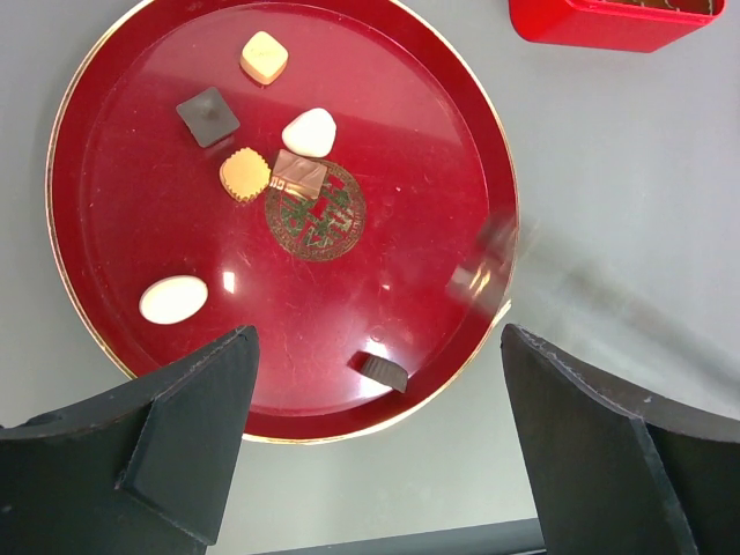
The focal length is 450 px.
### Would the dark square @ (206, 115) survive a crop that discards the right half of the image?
Yes

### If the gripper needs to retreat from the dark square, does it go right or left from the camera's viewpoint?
Right

